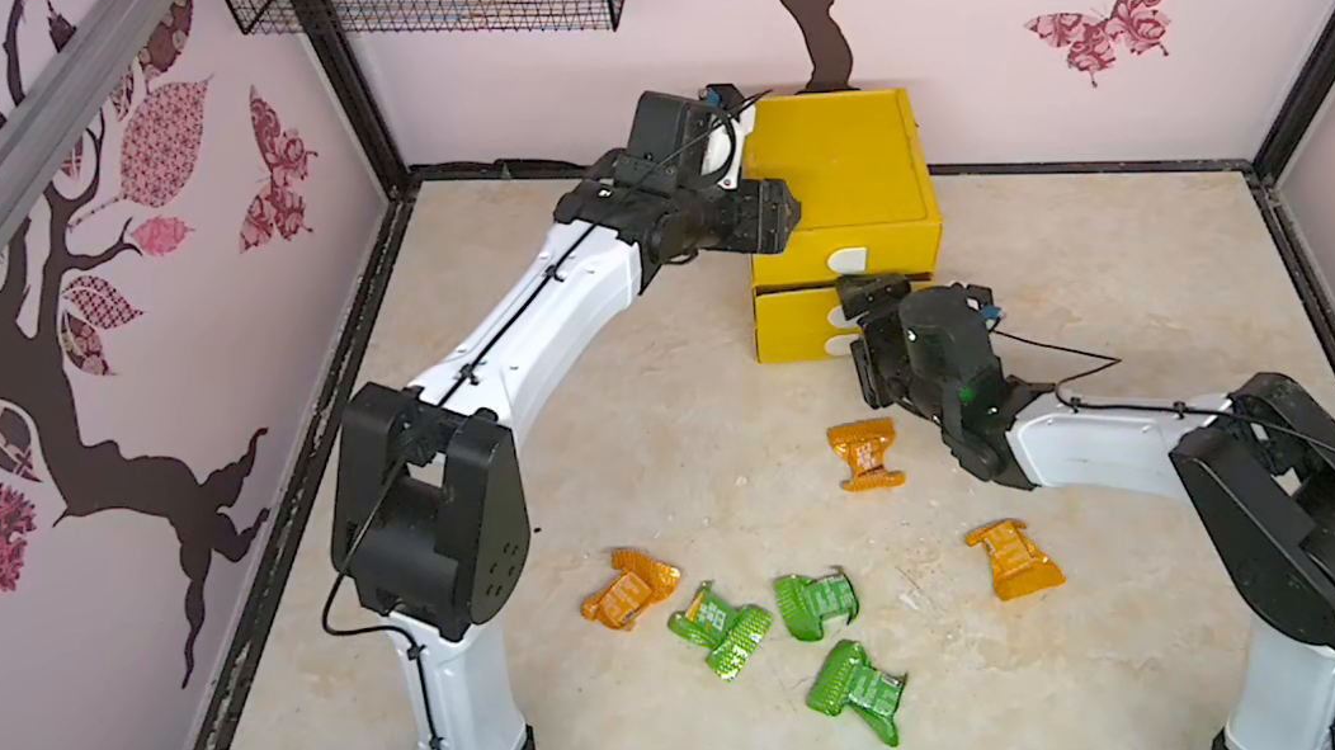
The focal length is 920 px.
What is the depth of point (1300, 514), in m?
0.50
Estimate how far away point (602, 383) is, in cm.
103.3
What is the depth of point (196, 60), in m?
0.85
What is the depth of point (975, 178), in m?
1.25
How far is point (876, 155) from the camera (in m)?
0.94
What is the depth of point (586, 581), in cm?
88.5
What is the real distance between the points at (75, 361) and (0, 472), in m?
0.10
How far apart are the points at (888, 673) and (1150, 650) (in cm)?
24.5
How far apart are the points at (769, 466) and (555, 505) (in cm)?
22.3
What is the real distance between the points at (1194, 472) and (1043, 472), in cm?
17.8
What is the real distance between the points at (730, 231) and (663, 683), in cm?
41.5
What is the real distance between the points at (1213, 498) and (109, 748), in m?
0.79
